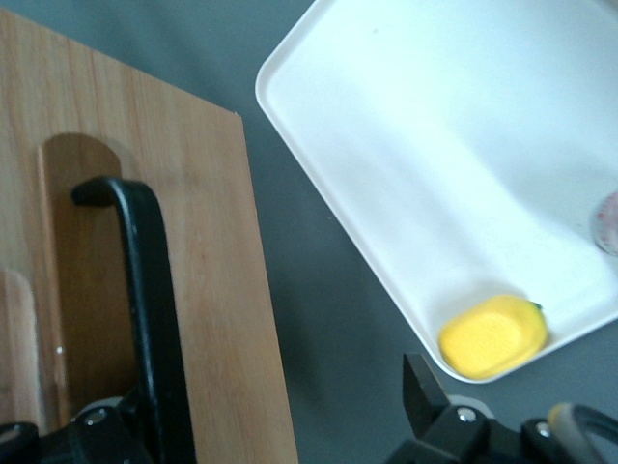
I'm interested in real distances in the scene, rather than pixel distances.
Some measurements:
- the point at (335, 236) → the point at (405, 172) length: 94 mm
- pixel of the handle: (144, 309)
